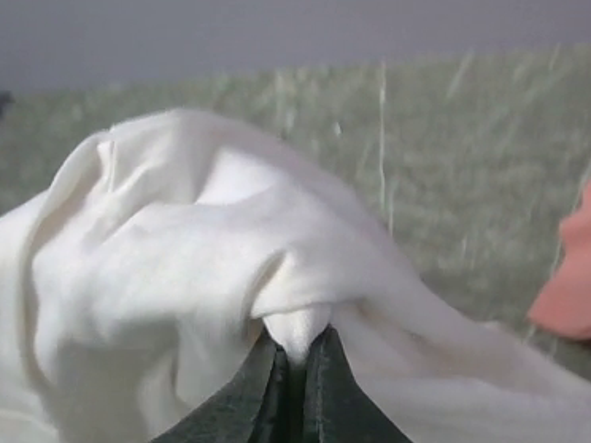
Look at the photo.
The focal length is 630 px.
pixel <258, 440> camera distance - 8 cm.
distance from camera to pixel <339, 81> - 67 cm.
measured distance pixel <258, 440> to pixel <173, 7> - 66 cm.
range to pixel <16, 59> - 83 cm.
